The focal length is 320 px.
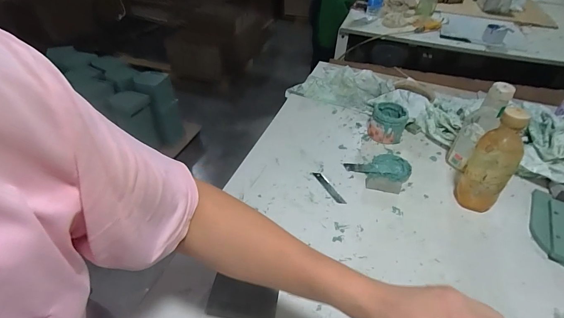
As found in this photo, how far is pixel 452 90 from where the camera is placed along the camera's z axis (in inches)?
41.41

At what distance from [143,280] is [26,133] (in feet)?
1.20

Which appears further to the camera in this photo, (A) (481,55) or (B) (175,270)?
(A) (481,55)

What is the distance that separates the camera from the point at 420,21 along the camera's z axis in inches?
58.01

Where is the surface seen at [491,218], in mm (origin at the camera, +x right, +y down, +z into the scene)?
(415, 117, 624)

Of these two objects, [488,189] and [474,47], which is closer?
[488,189]

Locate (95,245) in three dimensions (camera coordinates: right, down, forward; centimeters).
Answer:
(-13.9, 6.4, 23.5)

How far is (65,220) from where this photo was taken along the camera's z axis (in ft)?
0.69

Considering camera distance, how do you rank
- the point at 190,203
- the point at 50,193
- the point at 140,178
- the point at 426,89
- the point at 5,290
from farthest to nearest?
the point at 426,89 → the point at 190,203 → the point at 140,178 → the point at 50,193 → the point at 5,290

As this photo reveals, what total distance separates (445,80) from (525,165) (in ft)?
1.55

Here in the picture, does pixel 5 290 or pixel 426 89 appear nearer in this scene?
pixel 5 290

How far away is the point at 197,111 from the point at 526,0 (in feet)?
6.46

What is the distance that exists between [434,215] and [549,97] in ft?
2.21

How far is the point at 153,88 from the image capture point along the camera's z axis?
1764 mm

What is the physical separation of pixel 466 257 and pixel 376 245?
154 millimetres

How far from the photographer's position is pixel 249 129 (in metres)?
2.05

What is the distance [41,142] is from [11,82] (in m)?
0.04

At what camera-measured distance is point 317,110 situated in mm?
900

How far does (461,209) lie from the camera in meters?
0.63

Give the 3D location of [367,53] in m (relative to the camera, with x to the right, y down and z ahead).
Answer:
(0.393, -0.484, 1.455)

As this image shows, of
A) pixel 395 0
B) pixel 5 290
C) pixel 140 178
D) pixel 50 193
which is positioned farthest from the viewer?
pixel 395 0

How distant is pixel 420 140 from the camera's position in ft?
2.61

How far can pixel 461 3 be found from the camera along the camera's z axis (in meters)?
1.79
